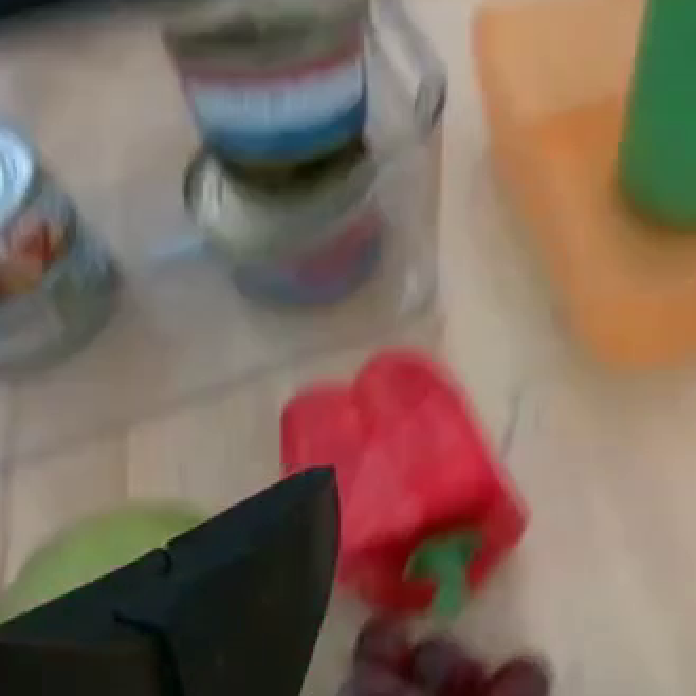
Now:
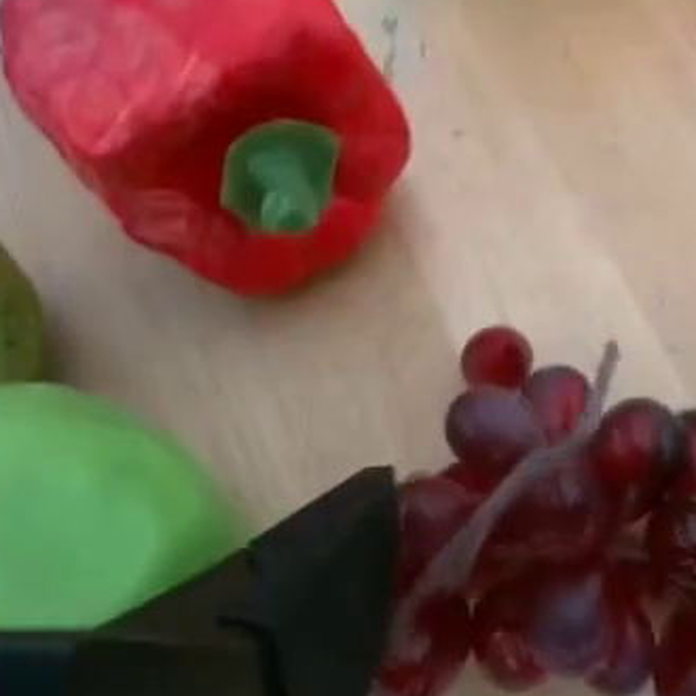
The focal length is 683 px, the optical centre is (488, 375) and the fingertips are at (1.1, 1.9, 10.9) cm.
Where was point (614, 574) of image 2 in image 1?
out of view
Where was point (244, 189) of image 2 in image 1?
[419, 571]
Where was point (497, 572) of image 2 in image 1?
out of view
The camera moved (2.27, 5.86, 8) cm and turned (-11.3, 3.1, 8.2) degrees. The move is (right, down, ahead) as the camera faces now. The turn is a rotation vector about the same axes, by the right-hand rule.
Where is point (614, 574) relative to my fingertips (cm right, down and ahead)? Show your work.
Same point in image 1: out of view, so can't triangulate
Depth by eye ≈ 11.5 cm
Right of the camera = (x − centre x) × depth / focal length = (614 − 488) × 11.5 / 683 = 2.1 cm
Down from the camera = (y − centre y) × depth / focal length = (574 − 375) × 11.5 / 683 = 3.4 cm
From the fingertips = (right, down, depth) − fingertips = (2.1, 3.4, 11.5) − (1.1, 1.9, 10.9) = (1.0, 1.5, 0.6) cm
Would the fingertips close on that exact spot? maybe
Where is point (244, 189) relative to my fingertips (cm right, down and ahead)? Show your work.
Same point in image 1: (419, 571)
Lens distortion: small
Without the rotation = (419, 571) rotated by (11.3, -3.1, -8.2) degrees = (403, 442)
Parallax in y = 442 − 189 = 253 px
Pixels from centre = 442 − 375 = 67 px
Depth = (focal length × move down − pixels from centre × move ahead) / parallax = (683 × 5.86 − 67 × 8) / 253 = (4002.38 − 536) / 253 = 3466.38 / 253 = 13.7 cm
Right of the camera = (x − centre x) × depth / focal length = (244 − 488) × 13.7 / 683 = -4.9 cm
Down from the camera = (y − centre y) × depth / focal length = (189 − 375) × 13.7 / 683 = -3.7 cm
From the fingertips = (right, down, depth) − fingertips = (-4.9, -3.7, 13.7) − (1.1, 1.9, 10.9) = (-6.0, -5.6, 2.8) cm
Would the fingertips close on that exact spot? no
